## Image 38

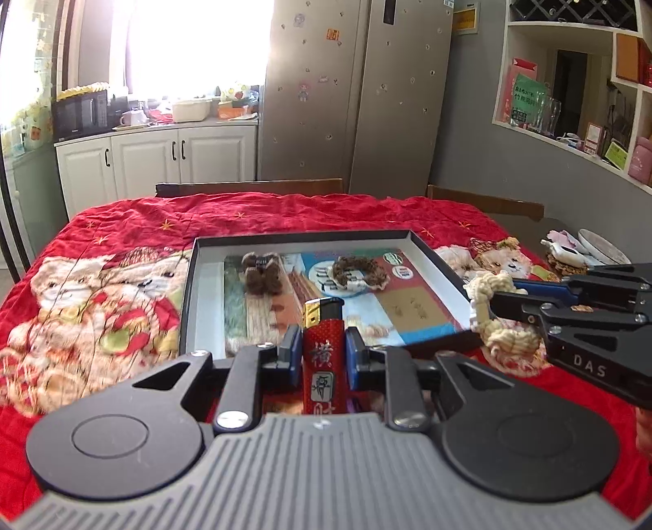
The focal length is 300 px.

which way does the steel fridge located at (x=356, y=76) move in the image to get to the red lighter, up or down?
Down.
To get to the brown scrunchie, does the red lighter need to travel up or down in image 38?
Up.
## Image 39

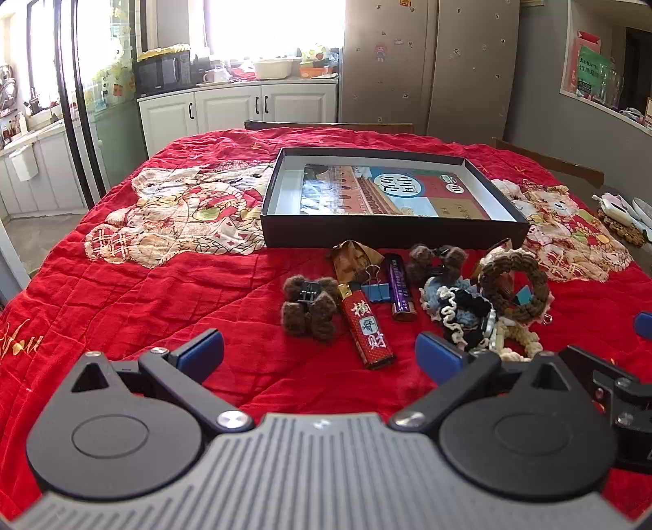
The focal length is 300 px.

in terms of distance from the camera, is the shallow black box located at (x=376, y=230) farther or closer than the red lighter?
Farther.
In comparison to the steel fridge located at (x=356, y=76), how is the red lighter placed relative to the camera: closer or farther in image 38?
Closer.
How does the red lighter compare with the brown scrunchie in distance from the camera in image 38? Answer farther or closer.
Closer.
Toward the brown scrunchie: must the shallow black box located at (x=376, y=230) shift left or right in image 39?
Right.
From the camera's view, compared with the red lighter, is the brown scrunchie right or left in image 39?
Right.
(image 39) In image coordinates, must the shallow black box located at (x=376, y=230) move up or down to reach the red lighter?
Down.
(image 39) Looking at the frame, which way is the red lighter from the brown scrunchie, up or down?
Down.
